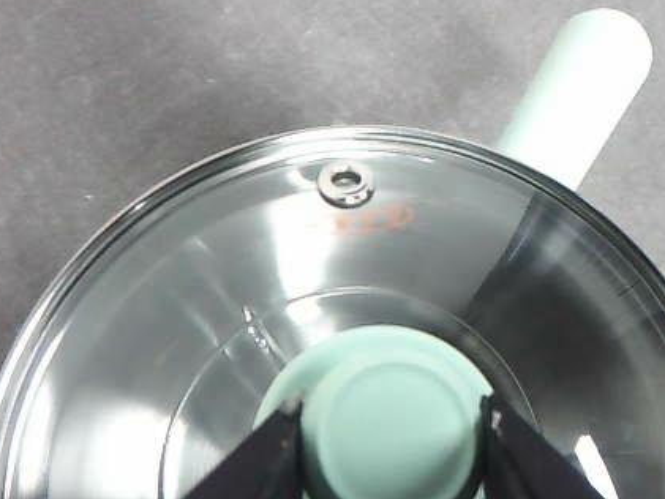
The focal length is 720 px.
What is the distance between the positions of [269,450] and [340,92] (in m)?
0.268

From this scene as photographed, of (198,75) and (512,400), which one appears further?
(198,75)

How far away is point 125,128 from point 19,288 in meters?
0.084

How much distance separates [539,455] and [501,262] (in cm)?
8.6

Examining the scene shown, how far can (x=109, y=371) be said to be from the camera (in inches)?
6.65

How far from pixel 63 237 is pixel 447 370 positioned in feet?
0.815

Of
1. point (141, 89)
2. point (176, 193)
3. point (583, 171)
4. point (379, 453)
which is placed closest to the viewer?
point (379, 453)

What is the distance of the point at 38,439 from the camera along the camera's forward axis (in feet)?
0.518

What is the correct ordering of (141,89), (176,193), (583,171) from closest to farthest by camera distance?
(176,193), (583,171), (141,89)

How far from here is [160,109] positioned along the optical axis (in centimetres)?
34.3

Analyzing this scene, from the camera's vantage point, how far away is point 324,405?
110 millimetres

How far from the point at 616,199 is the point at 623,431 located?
0.624 ft

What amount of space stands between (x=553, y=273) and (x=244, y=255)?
0.076 m

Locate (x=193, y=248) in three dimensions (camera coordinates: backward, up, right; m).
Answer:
(-0.174, 0.000, -0.033)

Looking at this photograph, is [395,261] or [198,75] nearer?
[395,261]

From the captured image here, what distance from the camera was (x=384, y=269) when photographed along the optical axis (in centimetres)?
18.1

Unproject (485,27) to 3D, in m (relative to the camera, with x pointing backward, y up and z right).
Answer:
(-0.364, 0.114, 0.079)

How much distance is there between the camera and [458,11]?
0.366 meters

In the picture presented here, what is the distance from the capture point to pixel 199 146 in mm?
337

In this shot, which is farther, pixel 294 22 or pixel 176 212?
pixel 294 22

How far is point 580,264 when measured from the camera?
0.171 metres

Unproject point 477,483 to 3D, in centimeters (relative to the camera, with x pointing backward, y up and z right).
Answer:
(-10.9, -3.6, 2.2)

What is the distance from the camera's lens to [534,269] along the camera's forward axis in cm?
17.5
